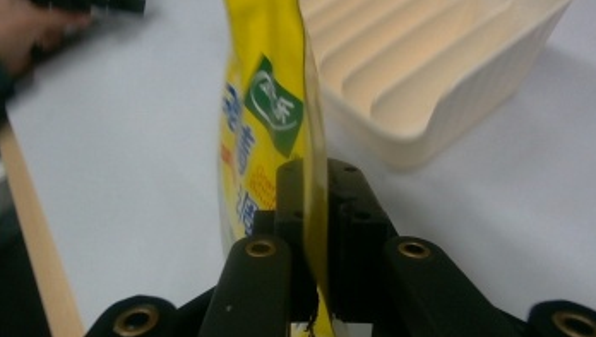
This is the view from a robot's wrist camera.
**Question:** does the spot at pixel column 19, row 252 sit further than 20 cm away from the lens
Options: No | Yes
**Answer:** Yes

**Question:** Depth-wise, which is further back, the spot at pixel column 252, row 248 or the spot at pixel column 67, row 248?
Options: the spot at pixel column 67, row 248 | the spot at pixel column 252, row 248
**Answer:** the spot at pixel column 67, row 248

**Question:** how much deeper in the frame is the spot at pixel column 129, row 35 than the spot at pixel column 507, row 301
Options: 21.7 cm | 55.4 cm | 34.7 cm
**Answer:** 21.7 cm

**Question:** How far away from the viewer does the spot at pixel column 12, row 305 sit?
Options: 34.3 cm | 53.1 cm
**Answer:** 34.3 cm

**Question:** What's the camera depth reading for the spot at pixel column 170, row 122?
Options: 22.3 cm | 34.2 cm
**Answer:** 34.2 cm

